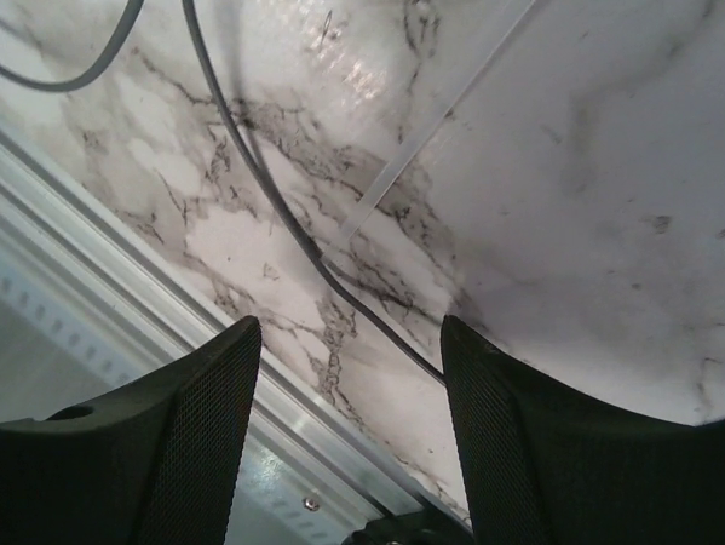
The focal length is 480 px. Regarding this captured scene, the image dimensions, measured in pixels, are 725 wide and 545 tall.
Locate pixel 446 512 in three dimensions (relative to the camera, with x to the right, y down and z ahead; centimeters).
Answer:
(4.0, 11.6, 22.9)

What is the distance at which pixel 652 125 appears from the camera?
0.332 feet

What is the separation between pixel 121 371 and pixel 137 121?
157mm

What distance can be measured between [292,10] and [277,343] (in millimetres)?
119

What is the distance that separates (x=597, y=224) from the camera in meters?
0.118

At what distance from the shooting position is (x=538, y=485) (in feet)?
0.238

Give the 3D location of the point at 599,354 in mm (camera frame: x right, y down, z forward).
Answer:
(70, 24, 139)

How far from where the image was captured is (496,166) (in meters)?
0.118

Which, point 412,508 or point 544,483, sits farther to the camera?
point 412,508

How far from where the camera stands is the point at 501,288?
0.138 m

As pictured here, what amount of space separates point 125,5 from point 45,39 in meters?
0.036

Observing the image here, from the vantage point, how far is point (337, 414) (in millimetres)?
209

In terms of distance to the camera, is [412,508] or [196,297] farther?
[412,508]

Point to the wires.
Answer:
[274, 200]

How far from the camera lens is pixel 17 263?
0.744ft

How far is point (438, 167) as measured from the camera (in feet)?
0.404

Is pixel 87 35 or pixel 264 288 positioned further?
pixel 264 288

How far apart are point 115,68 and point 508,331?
0.467 feet
